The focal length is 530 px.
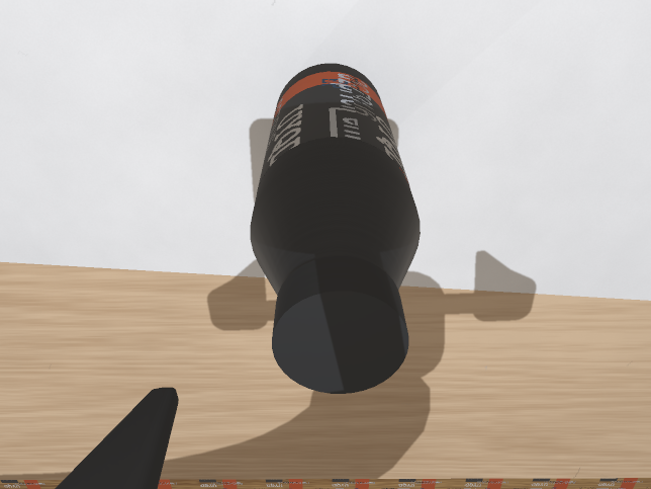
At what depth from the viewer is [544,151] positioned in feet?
0.84

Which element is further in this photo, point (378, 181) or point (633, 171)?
point (633, 171)

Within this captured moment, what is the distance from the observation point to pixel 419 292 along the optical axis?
0.980ft

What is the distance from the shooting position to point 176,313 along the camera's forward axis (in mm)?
305

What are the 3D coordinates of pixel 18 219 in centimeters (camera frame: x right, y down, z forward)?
(-15.8, -1.3, 27.1)

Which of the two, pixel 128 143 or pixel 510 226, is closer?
pixel 128 143

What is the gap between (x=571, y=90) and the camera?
0.24 meters

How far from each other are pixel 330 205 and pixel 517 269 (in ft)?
0.62

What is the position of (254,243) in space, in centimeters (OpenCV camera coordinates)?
(-2.0, 0.0, 15.2)

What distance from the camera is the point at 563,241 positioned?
0.28 meters

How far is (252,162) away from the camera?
25.6 cm

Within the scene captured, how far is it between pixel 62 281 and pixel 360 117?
20.7 centimetres

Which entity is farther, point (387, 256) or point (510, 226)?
point (510, 226)

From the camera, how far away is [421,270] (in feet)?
0.95

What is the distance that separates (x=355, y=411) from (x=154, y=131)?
21.7cm

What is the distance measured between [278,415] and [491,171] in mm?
208

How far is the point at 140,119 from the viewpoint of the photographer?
0.802 feet
